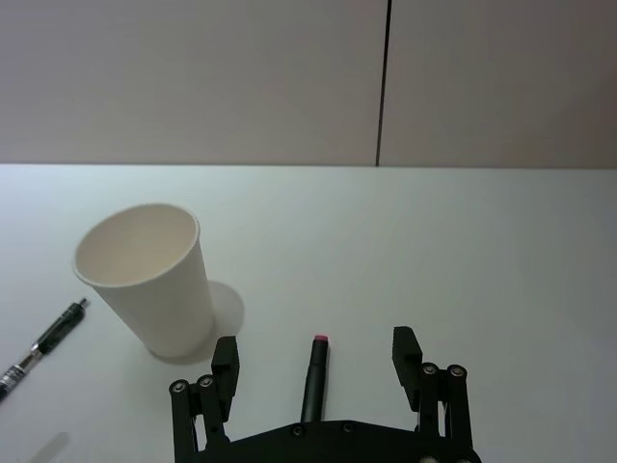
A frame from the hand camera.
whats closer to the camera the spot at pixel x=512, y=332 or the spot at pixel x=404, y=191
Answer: The spot at pixel x=512, y=332.
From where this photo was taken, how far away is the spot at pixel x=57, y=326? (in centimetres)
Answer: Around 34.9 cm.
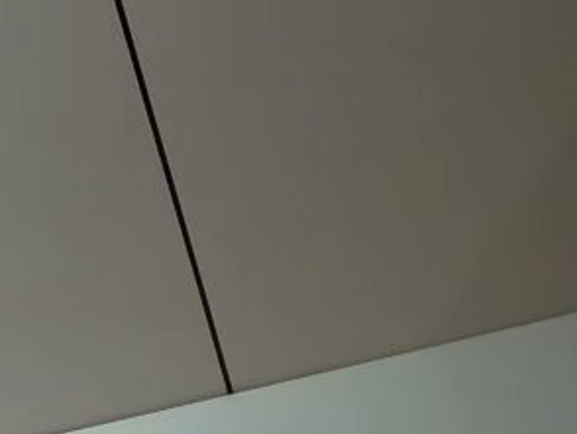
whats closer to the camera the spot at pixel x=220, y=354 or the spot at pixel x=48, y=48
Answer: The spot at pixel x=48, y=48.
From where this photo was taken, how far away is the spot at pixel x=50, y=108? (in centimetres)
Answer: Around 48.4 cm.
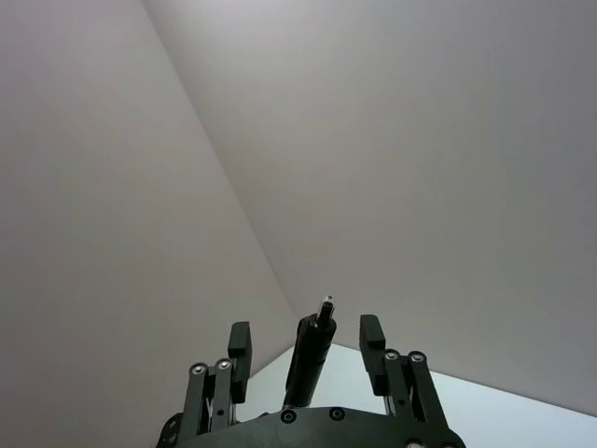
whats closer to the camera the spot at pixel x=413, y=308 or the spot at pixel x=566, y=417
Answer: The spot at pixel x=566, y=417.
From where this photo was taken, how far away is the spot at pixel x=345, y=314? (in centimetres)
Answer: Around 79.4 cm.
